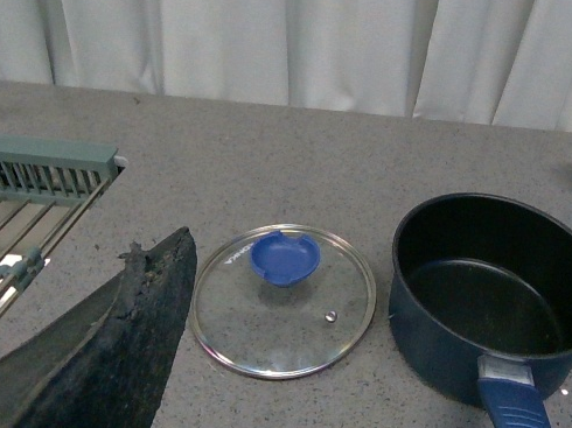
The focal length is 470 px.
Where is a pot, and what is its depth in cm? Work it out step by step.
Pixel: (489, 293)
Edges: (441, 392), (535, 210)
Size in the image = √((535 − 441)² + (392 − 210)²) = 205 px
True size ≈ 17.2 cm
Distance from the camera = focal length × true size / size in the image = 470 × 17.2 / 205 = 39.4 cm
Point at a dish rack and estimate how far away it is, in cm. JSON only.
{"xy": [29, 189], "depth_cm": 63.2}
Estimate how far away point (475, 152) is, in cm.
66.7
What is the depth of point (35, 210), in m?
0.601
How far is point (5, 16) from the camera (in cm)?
70.0
